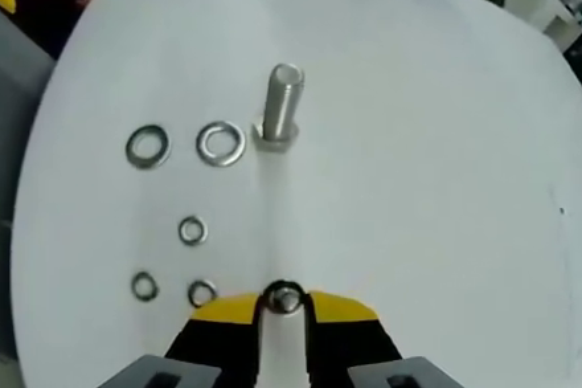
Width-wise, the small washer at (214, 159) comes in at 3 centimetres.
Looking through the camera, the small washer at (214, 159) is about 19 centimetres away.
